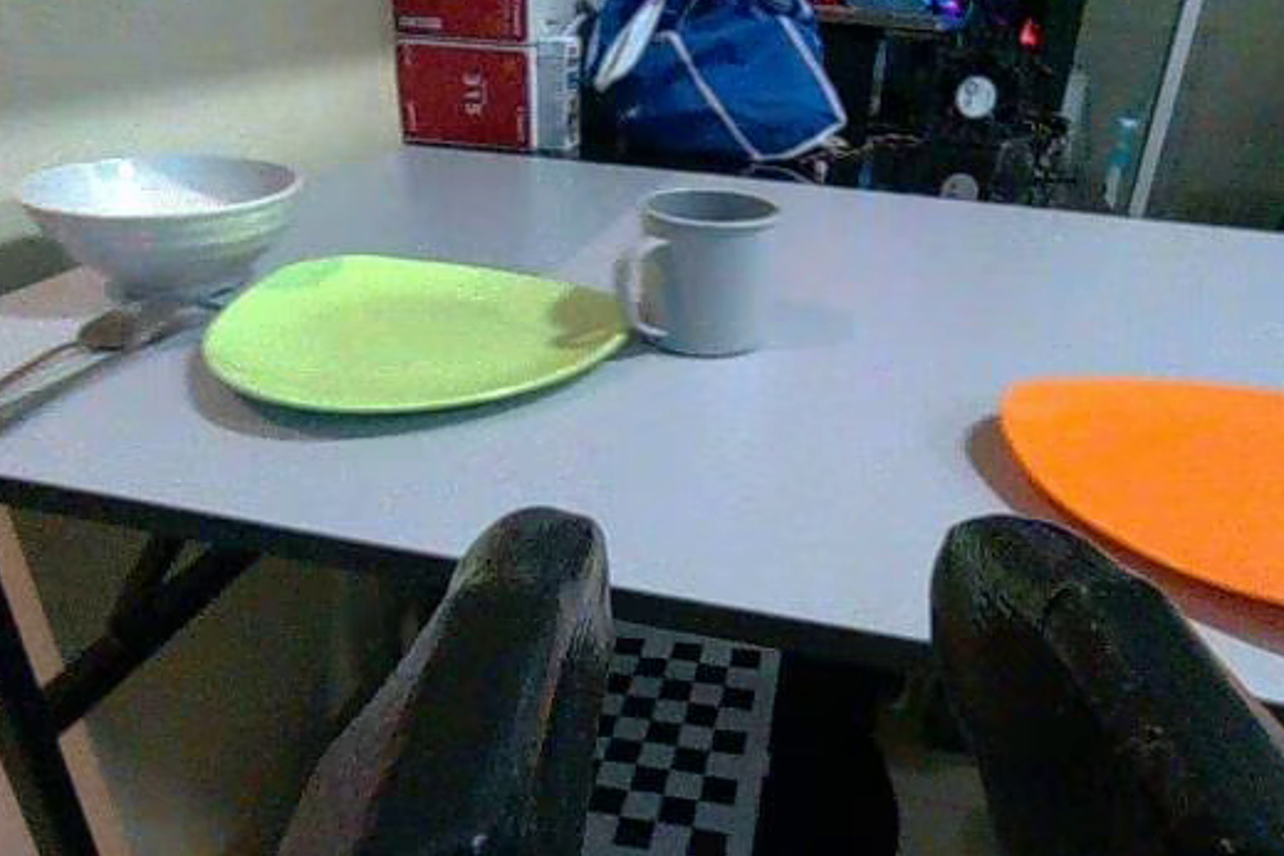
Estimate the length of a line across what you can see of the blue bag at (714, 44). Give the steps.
Actual size ≈ 24.2 cm
Endpoints: (585, 34), (821, 53)
Size in the image = √((821 − 585)² + (53 − 34)²) = 237 px
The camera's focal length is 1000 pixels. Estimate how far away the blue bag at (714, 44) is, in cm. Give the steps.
Distance from the camera = focal length × actual size ÷ size in the image = 1000 × 24.2 ÷ 237 = 102.1 cm
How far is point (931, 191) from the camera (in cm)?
118.7
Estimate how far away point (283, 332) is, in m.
0.531
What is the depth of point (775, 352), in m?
0.553
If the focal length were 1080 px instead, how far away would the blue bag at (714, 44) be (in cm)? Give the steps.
Distance from the camera = focal length × actual size ÷ size in the image = 1080 × 24.2 ÷ 237 = 110.3 cm
